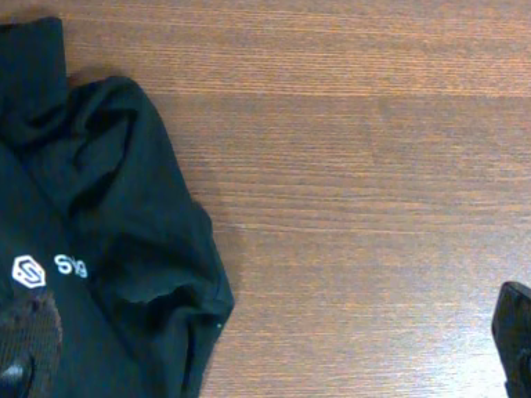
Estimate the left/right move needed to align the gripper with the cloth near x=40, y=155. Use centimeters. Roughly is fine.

15 centimeters to the left, approximately.

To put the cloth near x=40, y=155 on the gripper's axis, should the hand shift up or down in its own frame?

It's down in the gripper's frame.

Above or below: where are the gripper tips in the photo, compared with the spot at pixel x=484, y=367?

The gripper tips appear above the spot at pixel x=484, y=367 in the photo.

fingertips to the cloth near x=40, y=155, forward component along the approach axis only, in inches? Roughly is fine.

About 7 inches, forward only.

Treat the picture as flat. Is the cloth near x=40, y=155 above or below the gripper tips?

In the picture, the cloth near x=40, y=155 is above the gripper tips.

